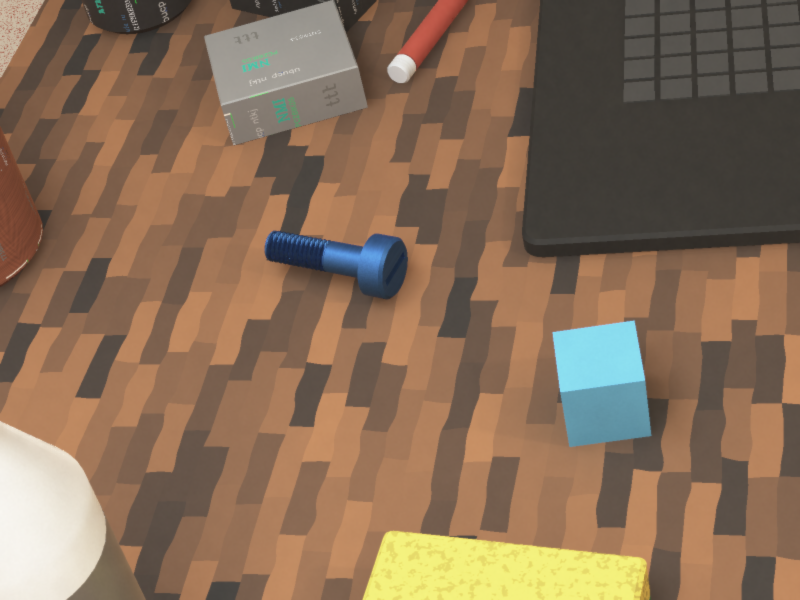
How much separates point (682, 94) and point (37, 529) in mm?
448

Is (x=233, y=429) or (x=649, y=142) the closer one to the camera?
(x=233, y=429)

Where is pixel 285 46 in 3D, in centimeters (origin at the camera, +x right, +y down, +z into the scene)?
(-6.3, -14.0, 92.9)

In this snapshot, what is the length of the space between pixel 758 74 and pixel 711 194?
0.093 meters

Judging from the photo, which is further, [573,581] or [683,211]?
[683,211]

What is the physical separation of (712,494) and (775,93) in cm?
25.1

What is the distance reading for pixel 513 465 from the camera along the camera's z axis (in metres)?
0.724

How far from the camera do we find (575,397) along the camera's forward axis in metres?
0.704

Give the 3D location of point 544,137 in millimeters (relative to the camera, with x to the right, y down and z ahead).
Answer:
(74, -83, 860)

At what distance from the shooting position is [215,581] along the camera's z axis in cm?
70.8

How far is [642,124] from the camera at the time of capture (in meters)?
0.853

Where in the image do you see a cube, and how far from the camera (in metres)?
(602,383), 0.701 metres

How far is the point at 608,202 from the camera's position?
0.816 metres

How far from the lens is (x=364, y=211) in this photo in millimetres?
862

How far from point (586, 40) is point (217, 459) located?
0.321 meters

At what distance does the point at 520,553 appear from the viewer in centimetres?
65.4

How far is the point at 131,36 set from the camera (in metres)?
1.017

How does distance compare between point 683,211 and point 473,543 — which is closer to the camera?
point 473,543
